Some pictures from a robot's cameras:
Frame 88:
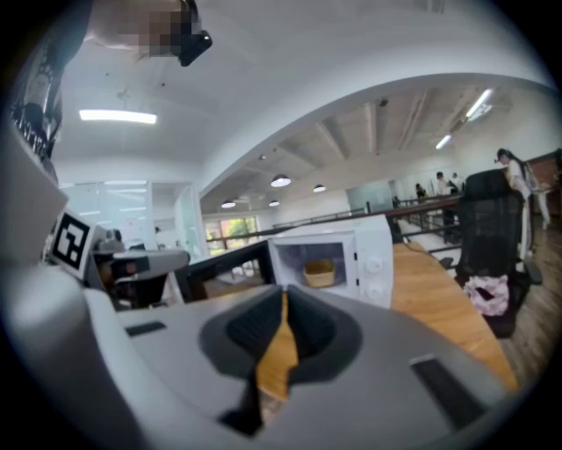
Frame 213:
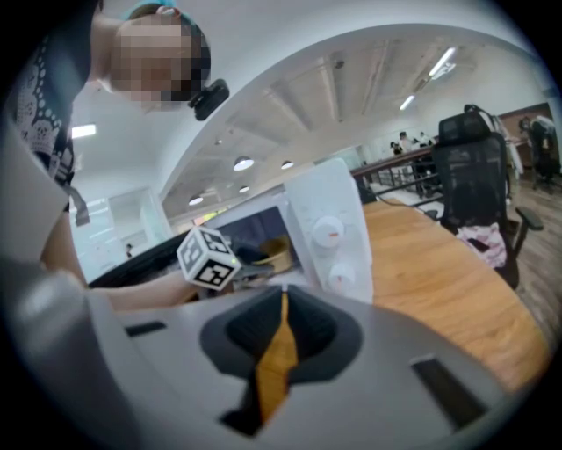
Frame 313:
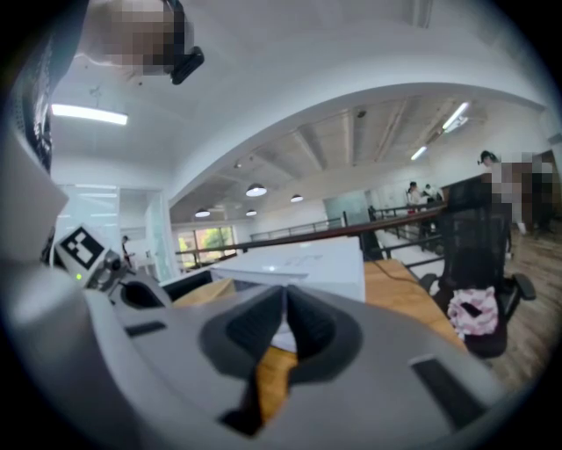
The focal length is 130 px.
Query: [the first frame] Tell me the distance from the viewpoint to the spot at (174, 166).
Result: Approximately 2.37 meters
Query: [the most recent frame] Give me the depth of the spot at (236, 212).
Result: Approximately 5.43 meters
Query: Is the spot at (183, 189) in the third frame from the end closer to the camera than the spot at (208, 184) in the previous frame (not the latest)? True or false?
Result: True
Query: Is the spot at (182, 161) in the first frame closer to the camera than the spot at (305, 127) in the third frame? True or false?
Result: True
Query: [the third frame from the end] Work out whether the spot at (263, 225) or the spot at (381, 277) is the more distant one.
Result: The spot at (263, 225)
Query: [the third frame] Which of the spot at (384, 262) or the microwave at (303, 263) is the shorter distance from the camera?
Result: The microwave at (303, 263)
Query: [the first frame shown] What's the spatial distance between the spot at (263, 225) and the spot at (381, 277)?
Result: Approximately 5.59 meters
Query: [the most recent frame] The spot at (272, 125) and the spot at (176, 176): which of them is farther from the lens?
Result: The spot at (176, 176)
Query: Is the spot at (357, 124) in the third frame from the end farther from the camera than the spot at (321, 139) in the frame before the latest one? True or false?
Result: False
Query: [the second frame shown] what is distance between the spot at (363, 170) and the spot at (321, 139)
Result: Approximately 4.57 meters
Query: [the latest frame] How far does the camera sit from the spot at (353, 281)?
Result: Approximately 0.15 meters
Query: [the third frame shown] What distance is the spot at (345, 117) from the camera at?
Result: Approximately 2.57 meters
